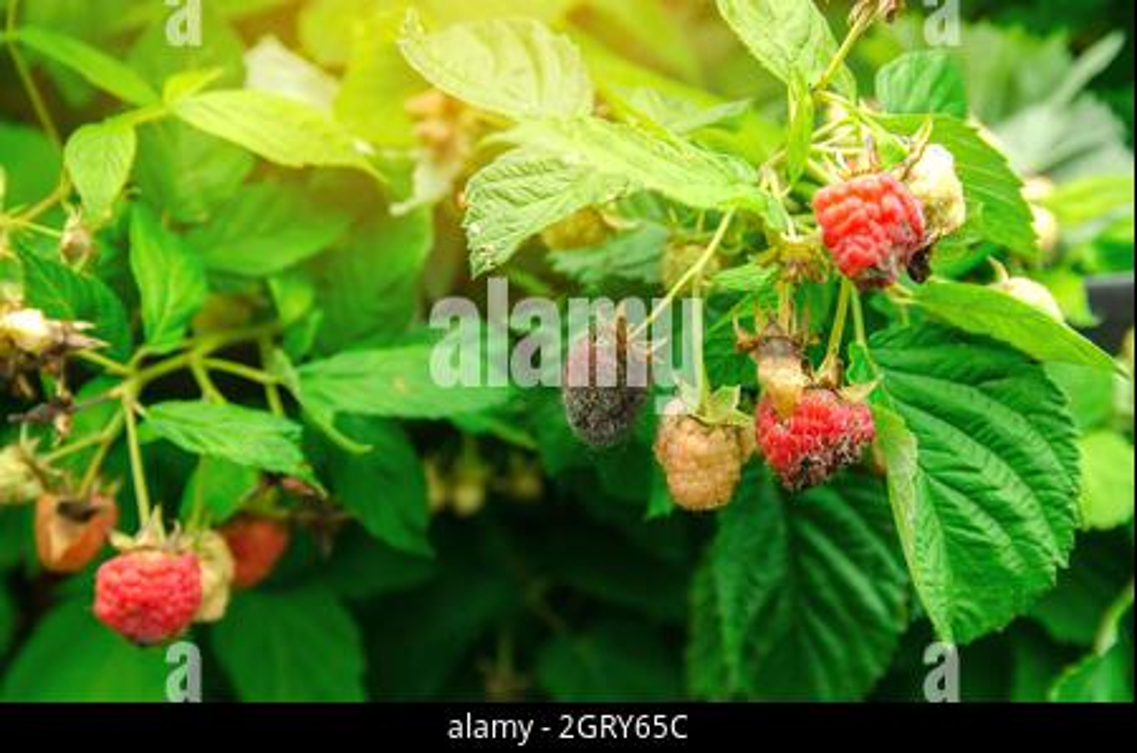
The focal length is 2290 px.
the moldy raspberry at (605, 385) ↔ the large raspberry leaf at (976, 473) distance = 7 cm
measured depth of the moldy raspberry at (605, 385) = 40 cm
the raspberry stem at (135, 456) distance to camera = 44 cm
Euclidean the raspberry stem at (135, 456)–the overripe red raspberry at (870, 228) = 16 cm
depth at the thin green stem at (688, 274) = 40 cm
